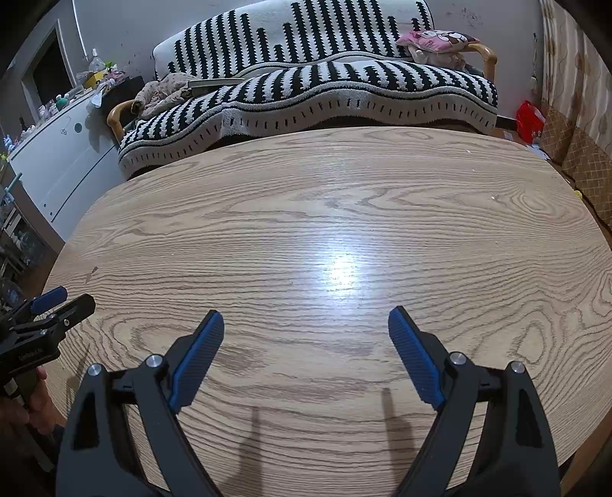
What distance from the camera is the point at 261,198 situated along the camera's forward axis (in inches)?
11.05

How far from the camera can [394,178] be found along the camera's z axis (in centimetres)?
26.6

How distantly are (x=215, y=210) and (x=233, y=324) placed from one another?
0.529 ft

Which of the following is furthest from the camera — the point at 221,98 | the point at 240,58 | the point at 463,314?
the point at 240,58

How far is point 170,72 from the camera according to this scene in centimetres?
85.5

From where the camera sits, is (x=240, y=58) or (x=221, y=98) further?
(x=240, y=58)

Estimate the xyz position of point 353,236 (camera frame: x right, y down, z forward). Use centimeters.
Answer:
(4.4, -1.4, 22.1)

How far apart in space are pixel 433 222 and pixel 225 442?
273 mm

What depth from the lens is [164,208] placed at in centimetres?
31.8

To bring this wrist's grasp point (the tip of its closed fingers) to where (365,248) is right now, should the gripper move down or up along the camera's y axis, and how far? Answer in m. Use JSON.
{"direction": "up", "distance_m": 0.038}

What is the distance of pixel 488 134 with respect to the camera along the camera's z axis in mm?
632

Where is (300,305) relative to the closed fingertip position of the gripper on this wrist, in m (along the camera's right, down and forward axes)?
(-0.006, 0.008, 0.057)

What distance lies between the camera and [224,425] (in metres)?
0.131

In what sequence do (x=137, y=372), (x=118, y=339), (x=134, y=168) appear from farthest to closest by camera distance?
(x=134, y=168) > (x=118, y=339) > (x=137, y=372)

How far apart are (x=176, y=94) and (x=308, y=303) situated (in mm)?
1082

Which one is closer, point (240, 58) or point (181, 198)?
point (181, 198)

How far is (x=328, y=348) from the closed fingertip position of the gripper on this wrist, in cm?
5.0

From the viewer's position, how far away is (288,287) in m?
0.199

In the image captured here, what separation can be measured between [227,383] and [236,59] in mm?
1315

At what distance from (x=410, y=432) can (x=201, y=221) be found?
306mm

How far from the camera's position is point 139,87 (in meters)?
0.945

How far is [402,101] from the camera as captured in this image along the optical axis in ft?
1.969

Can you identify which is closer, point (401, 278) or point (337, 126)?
point (401, 278)

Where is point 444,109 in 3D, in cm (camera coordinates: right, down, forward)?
(47.3, -48.6, 59.8)

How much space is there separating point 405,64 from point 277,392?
1039 millimetres

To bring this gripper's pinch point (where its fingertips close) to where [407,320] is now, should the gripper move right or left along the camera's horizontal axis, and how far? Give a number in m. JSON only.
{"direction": "right", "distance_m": 0.045}

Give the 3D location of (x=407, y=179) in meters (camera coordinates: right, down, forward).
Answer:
(0.123, -0.087, 0.262)
